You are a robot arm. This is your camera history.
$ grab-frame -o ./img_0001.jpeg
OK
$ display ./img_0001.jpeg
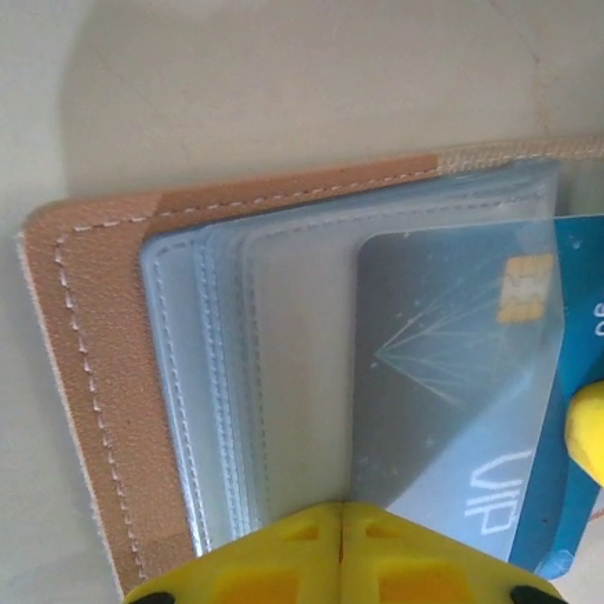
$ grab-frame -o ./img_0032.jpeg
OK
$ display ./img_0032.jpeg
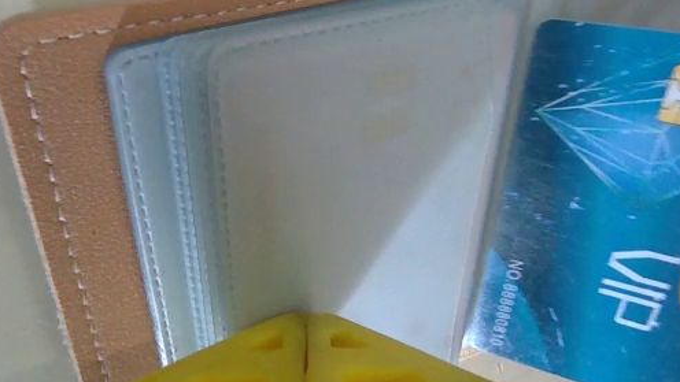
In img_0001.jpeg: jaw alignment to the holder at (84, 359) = left 0.03 m, then up 0.04 m
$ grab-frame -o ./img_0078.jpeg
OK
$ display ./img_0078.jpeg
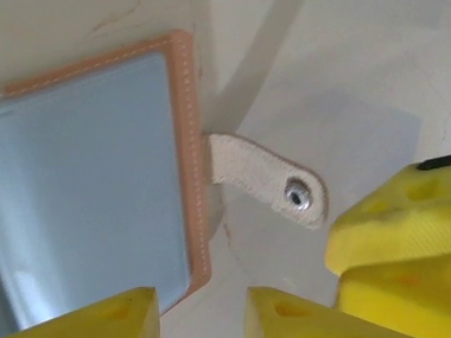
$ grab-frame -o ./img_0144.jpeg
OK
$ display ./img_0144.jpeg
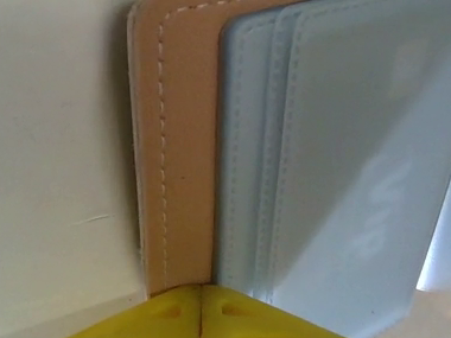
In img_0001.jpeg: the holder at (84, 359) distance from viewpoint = 0.07 m
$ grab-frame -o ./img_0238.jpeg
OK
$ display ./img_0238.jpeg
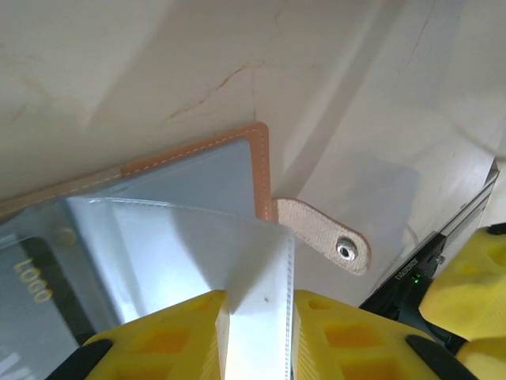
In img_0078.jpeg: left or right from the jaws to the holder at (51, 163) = left
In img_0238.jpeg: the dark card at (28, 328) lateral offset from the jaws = left 0.06 m
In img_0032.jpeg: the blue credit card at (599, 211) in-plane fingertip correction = right 0.06 m, then up 0.01 m
